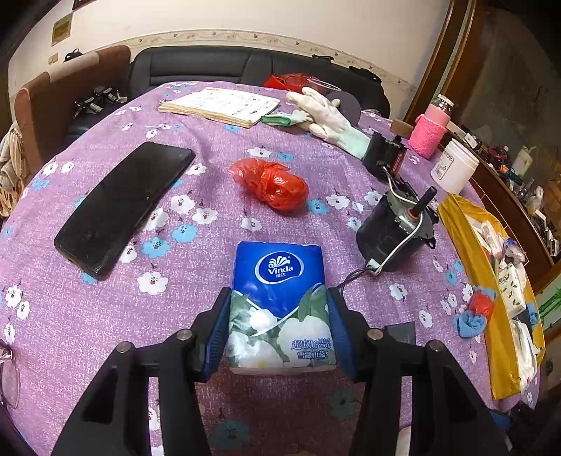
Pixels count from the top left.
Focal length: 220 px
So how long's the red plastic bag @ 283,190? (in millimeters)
67 millimeters.
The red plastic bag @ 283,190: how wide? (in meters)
About 0.038 meters across.
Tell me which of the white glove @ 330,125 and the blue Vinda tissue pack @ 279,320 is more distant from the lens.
The white glove is the farther one.
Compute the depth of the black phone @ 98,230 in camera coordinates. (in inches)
About 5.0 inches.
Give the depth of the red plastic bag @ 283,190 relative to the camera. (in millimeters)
Estimated at 174 millimeters.
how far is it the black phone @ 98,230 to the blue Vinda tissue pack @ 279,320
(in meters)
My estimate is 0.155 meters.
